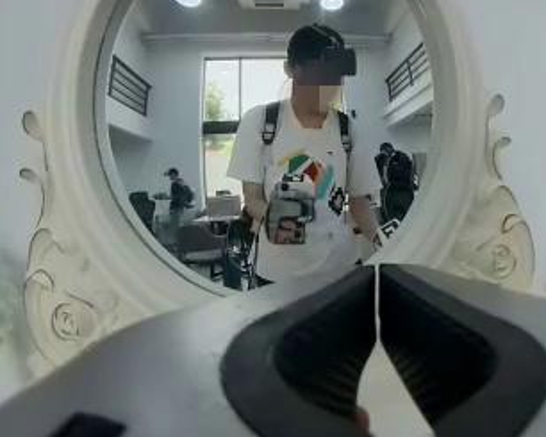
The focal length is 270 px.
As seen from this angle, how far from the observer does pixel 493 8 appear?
0.828 ft

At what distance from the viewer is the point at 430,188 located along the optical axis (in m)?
0.30

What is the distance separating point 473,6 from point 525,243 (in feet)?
1.29

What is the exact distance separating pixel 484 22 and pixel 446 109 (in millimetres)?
196

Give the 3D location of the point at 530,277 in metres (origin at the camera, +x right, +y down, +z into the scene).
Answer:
(0.352, 0.118, 0.286)

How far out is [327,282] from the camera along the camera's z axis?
0.312ft

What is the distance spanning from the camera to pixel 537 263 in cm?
29.2

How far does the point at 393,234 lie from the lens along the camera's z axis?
312mm

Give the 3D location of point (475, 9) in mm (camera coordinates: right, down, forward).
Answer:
(305, -321, 251)

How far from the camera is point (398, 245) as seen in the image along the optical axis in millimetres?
307

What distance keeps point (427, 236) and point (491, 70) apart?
27.5cm

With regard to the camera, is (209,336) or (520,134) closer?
(209,336)

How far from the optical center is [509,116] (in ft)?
0.88

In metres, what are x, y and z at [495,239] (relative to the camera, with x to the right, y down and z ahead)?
(0.277, 0.048, 0.279)

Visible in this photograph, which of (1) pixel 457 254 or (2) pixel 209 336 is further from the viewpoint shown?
(1) pixel 457 254

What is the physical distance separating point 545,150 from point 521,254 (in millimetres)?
188

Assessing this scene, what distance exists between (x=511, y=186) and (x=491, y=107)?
120mm

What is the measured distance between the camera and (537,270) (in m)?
0.29

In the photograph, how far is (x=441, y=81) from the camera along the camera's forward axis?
0.28 m

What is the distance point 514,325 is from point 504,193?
1.099ft
